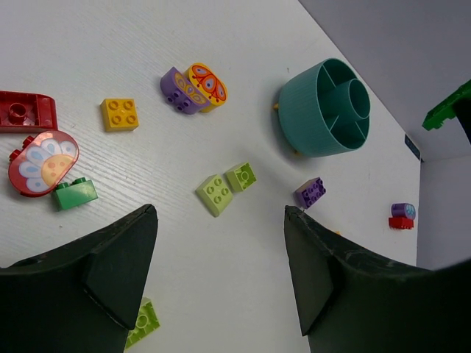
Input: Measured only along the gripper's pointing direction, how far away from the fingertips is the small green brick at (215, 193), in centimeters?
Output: About 14 centimeters
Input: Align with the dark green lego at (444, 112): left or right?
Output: Right
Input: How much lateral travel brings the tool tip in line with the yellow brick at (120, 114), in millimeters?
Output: Left 114 millimeters
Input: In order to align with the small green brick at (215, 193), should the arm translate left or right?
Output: Left
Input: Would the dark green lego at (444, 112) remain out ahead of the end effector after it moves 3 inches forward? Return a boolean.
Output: True
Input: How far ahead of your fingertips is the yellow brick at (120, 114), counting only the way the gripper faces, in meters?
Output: About 0.17 meters
